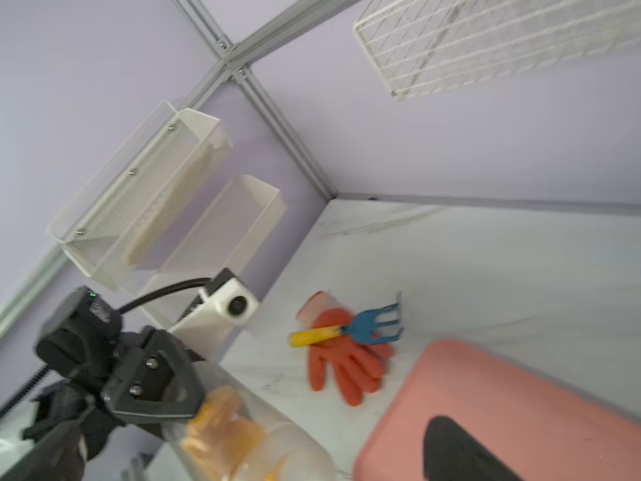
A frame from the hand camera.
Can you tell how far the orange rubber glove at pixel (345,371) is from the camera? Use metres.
approx. 0.572 metres

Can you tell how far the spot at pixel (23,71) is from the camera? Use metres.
approx. 0.513 metres

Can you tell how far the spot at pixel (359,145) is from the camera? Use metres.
approx. 0.745 metres

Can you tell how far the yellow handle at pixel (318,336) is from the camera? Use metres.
approx. 0.634 metres

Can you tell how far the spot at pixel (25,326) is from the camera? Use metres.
approx. 0.559 metres

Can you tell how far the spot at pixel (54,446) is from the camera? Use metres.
approx. 0.074 metres

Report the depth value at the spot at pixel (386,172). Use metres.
approx. 0.766 metres

